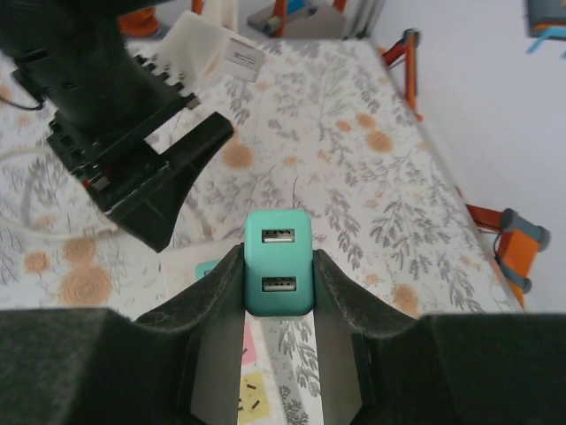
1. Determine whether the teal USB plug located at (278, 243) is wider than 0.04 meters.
No
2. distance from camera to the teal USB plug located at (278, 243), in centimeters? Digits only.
13.0
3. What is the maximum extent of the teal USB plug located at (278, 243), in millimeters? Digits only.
39
